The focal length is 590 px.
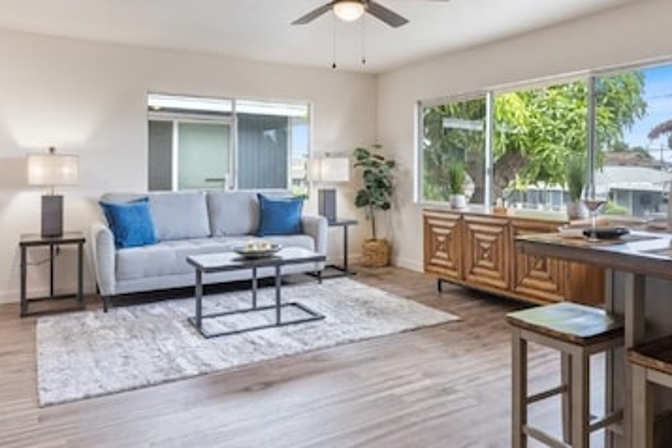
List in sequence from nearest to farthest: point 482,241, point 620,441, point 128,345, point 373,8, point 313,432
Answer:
point 620,441, point 313,432, point 373,8, point 128,345, point 482,241

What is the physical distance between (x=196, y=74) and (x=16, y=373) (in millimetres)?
3578

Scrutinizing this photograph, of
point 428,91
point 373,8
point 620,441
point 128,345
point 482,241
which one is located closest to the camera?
point 620,441

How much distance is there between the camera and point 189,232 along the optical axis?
20.1 ft

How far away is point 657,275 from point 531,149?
374 centimetres

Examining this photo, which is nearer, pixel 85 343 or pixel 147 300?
pixel 85 343

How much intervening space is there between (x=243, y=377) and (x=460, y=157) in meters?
3.53

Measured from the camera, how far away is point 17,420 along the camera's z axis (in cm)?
316

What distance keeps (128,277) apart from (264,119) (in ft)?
7.96

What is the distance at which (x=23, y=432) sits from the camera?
3040mm

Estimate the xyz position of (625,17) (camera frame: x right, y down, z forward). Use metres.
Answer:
(2.18, -1.55, 4.10)

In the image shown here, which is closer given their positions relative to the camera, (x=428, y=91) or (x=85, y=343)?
(x=85, y=343)

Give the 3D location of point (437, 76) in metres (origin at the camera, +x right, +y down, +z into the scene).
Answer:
(1.12, -1.63, 6.30)

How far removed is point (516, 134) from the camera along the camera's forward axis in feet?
17.9

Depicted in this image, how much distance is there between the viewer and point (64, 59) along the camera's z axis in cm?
581

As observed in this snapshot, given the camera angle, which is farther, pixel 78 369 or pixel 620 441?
pixel 78 369

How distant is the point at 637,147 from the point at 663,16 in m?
0.98

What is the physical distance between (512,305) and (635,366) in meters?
3.22

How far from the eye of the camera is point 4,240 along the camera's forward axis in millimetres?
5719

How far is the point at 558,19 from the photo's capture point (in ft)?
14.9

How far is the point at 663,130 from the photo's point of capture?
4.03 metres

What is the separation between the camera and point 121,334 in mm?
4544

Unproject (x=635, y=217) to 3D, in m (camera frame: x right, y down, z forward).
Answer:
(2.27, -0.05, 4.24)
